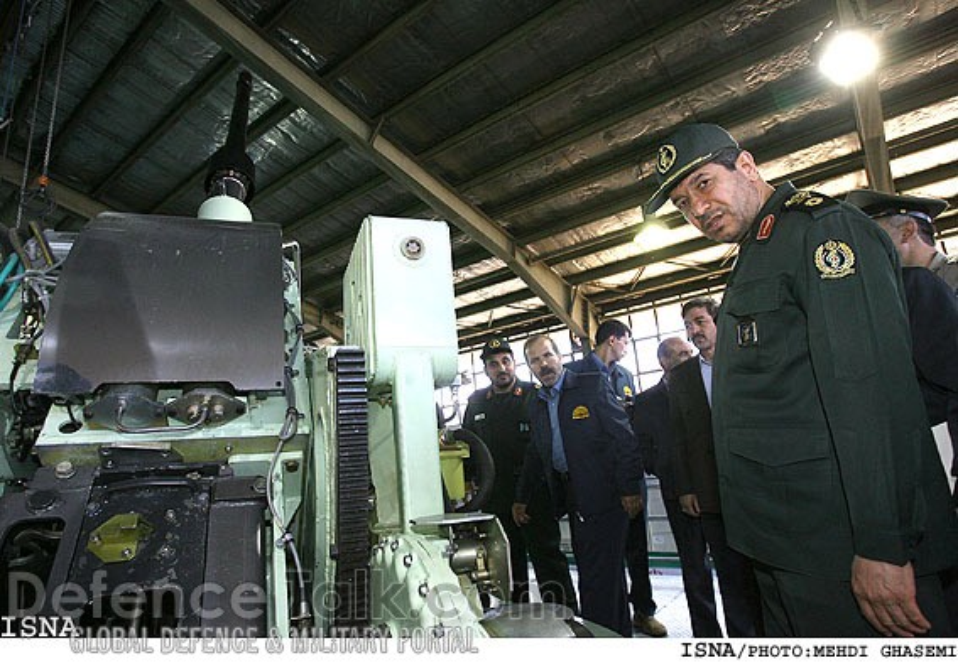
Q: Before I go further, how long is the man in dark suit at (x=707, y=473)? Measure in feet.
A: 4.7 feet
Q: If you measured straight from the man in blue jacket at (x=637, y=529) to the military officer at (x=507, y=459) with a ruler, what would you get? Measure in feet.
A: 2.6 feet
